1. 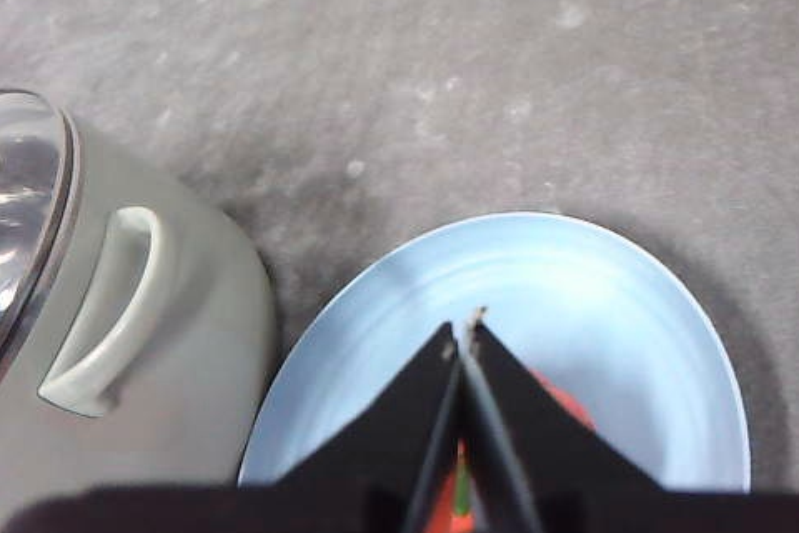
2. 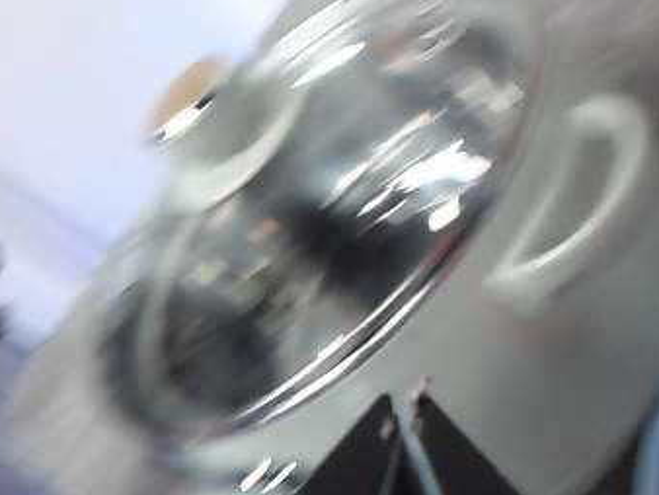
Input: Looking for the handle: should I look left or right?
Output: right
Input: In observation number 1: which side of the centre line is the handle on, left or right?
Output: left
